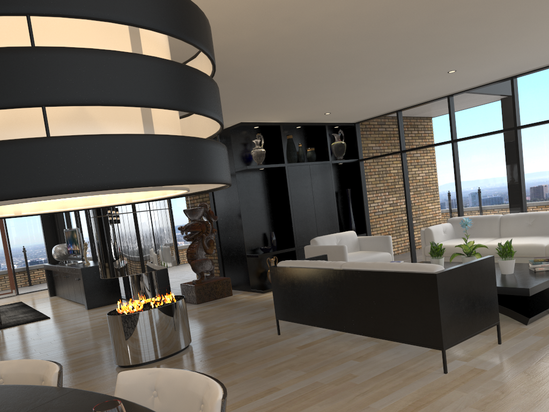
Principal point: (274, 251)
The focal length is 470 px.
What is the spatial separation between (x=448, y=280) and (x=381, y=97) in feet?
13.8

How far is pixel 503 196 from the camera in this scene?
6975mm

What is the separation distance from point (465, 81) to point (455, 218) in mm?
1991

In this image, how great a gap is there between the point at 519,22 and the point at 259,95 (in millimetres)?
2840

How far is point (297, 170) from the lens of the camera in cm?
808

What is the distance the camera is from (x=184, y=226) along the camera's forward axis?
7.59 meters

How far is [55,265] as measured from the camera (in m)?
9.77

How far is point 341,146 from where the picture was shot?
28.8 feet

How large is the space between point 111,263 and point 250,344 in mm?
1595

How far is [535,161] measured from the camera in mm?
6543

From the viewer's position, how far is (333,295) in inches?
169

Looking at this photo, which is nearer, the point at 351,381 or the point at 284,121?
the point at 351,381

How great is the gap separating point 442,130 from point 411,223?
1659 mm

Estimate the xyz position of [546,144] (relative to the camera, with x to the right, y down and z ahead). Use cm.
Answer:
(368, -145, 641)

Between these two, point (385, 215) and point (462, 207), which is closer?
point (462, 207)

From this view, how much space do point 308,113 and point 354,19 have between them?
12.2ft

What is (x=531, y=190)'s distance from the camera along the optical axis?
262 inches

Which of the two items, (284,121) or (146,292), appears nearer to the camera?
(146,292)

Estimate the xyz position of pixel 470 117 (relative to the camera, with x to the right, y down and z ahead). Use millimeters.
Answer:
(2979, -2033, 7176)

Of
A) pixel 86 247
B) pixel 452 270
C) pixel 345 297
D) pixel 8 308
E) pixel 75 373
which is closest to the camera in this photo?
pixel 452 270

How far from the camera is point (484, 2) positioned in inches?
145

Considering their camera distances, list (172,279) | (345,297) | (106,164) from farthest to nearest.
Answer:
(172,279)
(345,297)
(106,164)

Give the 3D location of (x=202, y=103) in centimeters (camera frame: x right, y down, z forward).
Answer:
(-10, -21, 67)
